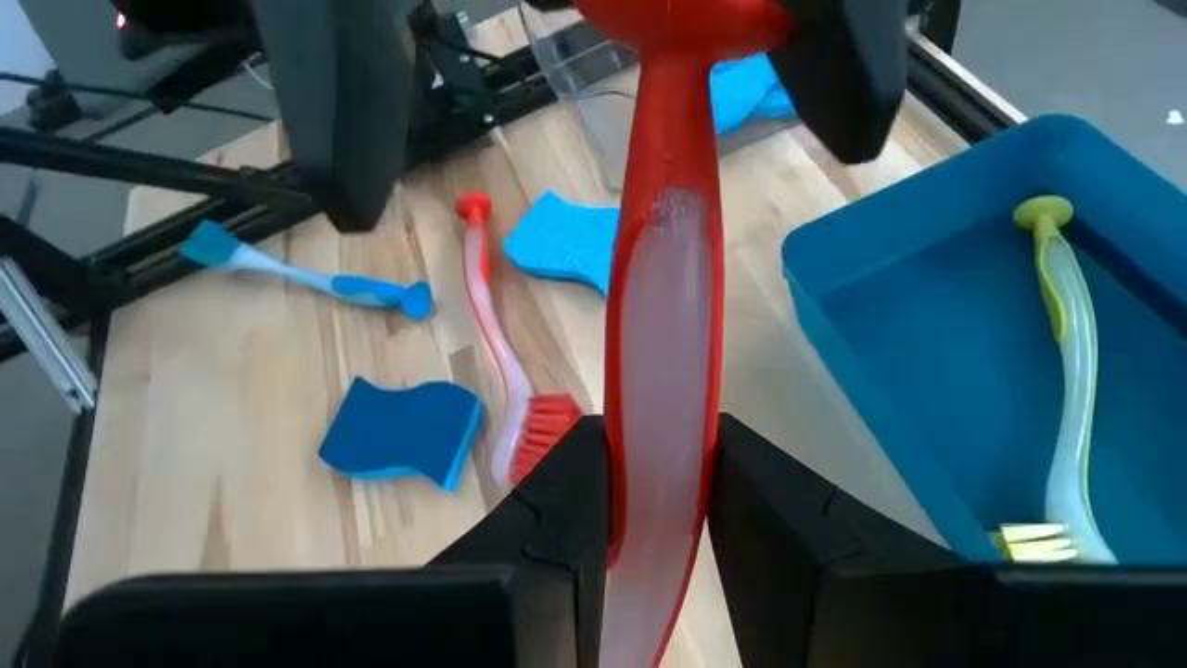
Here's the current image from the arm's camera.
Q: Pushed sideways the long way to the frame's border, which border does the blue sponge near (x=401, y=433) hit, left or right?
[1] left
[2] right
A: 2
Q: Going by the picture, should the blue sponge near (x=401, y=433) be shifted right or left to make it less off-centre?
[1] right
[2] left
A: 1
